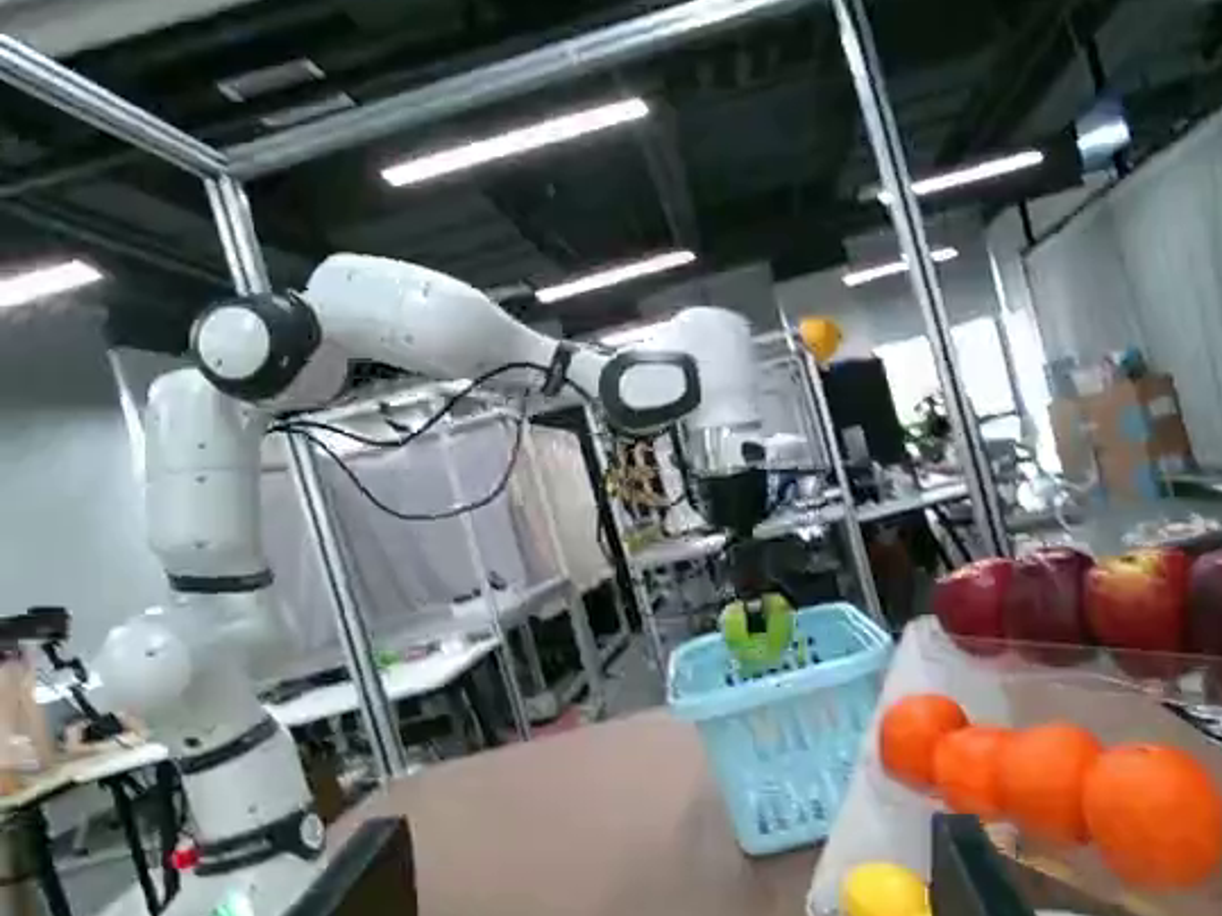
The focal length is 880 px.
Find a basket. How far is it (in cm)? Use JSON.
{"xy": [783, 726], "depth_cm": 84.7}
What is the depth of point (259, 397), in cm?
77.9
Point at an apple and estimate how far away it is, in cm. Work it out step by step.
Pixel: (969, 597)
Edge pixels: (964, 650), (976, 562)
Size in pixels = sqrt((976 - 964)^2 + (650 - 562)^2) = 89 px
Physical size: about 7.0 cm
Distance = focal length * physical size / size in pixels = 880 * 7.0 / 89 = 69.2 cm
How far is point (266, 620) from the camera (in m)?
0.862
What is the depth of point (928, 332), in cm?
149.2
